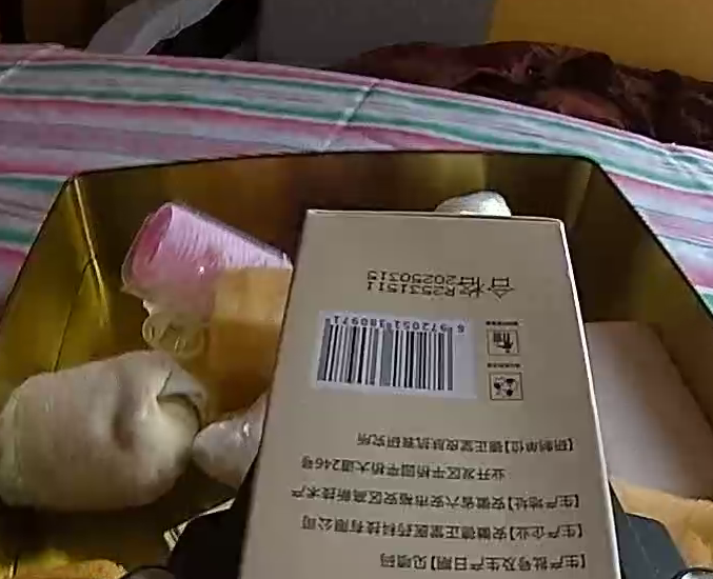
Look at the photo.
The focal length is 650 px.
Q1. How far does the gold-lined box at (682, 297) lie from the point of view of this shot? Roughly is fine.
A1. 25 cm

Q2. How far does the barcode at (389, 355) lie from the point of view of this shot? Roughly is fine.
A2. 10 cm

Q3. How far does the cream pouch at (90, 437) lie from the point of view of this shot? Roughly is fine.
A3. 19 cm

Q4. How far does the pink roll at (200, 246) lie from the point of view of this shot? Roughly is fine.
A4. 25 cm

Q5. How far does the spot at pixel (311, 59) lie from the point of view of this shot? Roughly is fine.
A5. 101 cm

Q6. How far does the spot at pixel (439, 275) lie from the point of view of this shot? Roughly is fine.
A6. 11 cm

